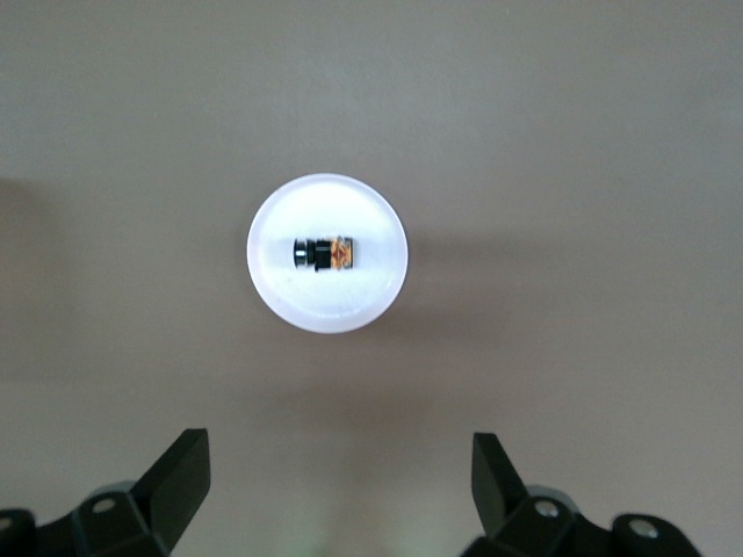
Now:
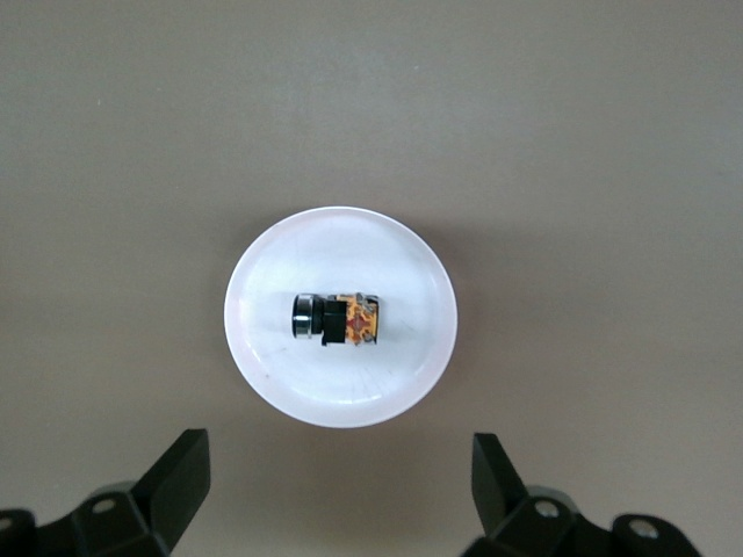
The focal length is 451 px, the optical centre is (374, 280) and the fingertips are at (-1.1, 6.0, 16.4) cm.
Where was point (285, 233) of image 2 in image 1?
[285, 196]
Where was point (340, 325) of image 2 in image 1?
[326, 256]
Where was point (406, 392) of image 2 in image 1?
[376, 306]
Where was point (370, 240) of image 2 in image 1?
[345, 199]
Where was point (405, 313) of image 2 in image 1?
[373, 249]
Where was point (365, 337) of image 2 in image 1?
[344, 264]
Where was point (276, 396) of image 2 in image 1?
[286, 312]
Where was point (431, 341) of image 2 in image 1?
[391, 268]
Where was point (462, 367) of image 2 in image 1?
[415, 287]
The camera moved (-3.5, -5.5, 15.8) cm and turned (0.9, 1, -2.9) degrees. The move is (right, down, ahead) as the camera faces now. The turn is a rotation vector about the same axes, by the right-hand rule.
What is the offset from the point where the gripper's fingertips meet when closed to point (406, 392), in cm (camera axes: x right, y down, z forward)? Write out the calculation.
Match in image 1: (376, 306)
Lens distortion: small
Corrected for the turn = (376, 306) rotated by (-0.9, -1, 2.9) degrees = (367, 313)
Disparity in y = 313 - 392 = -79 px
Pixels from centre = 313 - 280 = 33 px
Depth = (focal length * move down - pixels from centre * move ahead) / disparity = (451 * (-5.5) - 33 * 15.8) / (-79) = (-2480.5 - 521.4) / (-79) = -3001.9 / (-79) = 38.0 cm
Right of the camera = (x - centre x) * depth / focal length = (406 - 374) * 38.0 / 451 = 2.7 cm
Down from the camera = (y - centre y) * depth / focal length = (392 - 280) * 38.0 / 451 = 9.4 cm
Offset = (right, down, depth) - fingertips = (2.7, 9.4, 38.0) - (-1.1, 6.0, 16.4) = (3.8, 3.4, 21.6) cm
Is that point where the fingertips would close? no
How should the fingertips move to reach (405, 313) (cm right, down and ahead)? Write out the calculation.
Match in image 1: (373, 249)
Lens distortion: small
Corrected for the turn = (373, 249) rotated by (-0.9, -1, 2.9) degrees = (367, 256)
Disparity in y = 256 - 313 = -57 px
Pixels from centre = 256 - 280 = -24 px
Depth = (focal length * move down - pixels from centre * move ahead) / disparity = (451 * (-5.5) - (-24) * 15.8) / (-57) = (-2480.5 - (-379.2)) / (-57) = -2101.3 / (-57) = 36.9 cm
Right of the camera = (x - centre x) * depth / focal length = (405 - 374) * 36.9 / 451 = 2.5 cm
Down from the camera = (y - centre y) * depth / focal length = (313 - 280) * 36.9 / 451 = 2.7 cm
Offset = (right, down, depth) - fingertips = (2.5, 2.7, 36.9) - (-1.1, 6.0, 16.4) = (3.6, -3.3, 20.5) cm
Is that point where the fingertips would close? no
